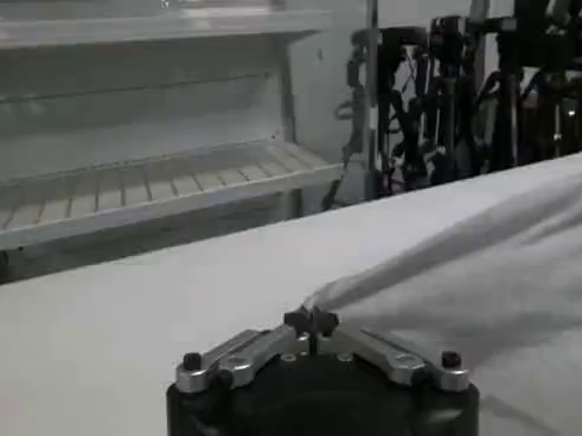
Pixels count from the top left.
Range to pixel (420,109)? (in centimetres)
109.1 centimetres
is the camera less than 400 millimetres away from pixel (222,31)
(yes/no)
no
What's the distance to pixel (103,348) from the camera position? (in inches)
13.9 inches
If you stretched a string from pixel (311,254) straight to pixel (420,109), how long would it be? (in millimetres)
771 millimetres
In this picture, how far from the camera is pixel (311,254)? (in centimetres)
48.8 centimetres
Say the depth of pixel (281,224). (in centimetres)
57.0 centimetres
